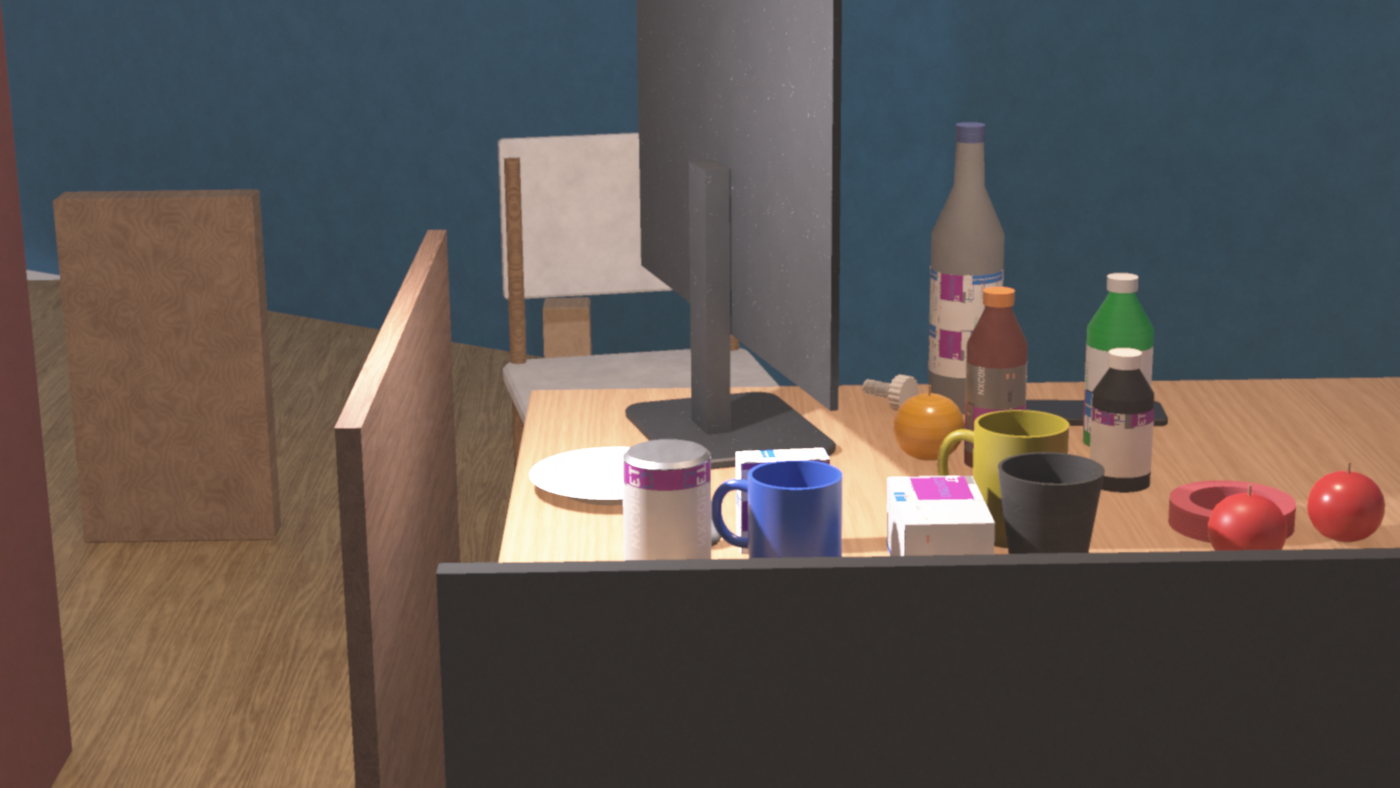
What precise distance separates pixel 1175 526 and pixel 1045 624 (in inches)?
19.90

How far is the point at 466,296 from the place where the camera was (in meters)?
5.726

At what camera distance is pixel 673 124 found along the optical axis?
233.2cm

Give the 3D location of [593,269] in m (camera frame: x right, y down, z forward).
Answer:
(-0.185, -0.216, 3.814)

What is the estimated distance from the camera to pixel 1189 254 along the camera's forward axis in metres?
4.602

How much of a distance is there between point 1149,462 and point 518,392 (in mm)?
1738

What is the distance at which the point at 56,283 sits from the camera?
6.488 meters

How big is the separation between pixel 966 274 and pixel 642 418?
0.367 metres

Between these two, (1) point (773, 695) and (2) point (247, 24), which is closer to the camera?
(1) point (773, 695)

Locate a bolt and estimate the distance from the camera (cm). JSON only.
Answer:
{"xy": [894, 390], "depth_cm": 231.1}

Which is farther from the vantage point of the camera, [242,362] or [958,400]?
[242,362]

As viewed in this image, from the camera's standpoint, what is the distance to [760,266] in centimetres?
209.3

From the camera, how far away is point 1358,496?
6.228 ft

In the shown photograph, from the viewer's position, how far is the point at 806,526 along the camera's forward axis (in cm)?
181.9

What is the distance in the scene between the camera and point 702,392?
2.224m

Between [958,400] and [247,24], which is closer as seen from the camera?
[958,400]

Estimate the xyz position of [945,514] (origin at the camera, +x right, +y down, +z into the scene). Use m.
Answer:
(0.203, 0.100, 1.818)

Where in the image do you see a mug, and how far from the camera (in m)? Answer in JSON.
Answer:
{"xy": [787, 510], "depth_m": 1.815}

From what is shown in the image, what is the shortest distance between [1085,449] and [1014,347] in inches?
6.38
